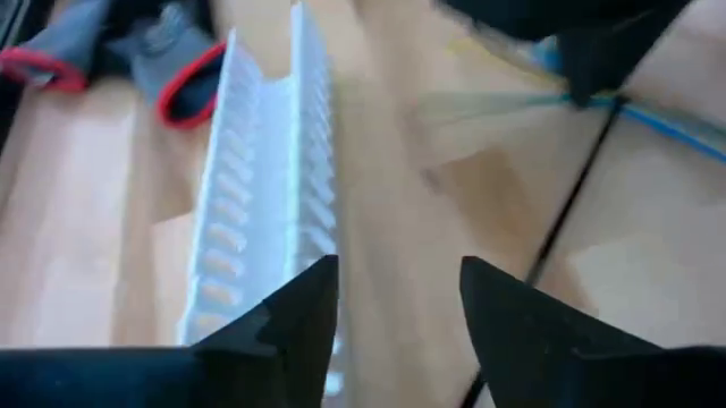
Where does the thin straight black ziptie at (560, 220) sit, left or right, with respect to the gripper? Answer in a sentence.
I'd say right.

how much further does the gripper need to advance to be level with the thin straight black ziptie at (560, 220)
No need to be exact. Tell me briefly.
Looks like 80 mm.

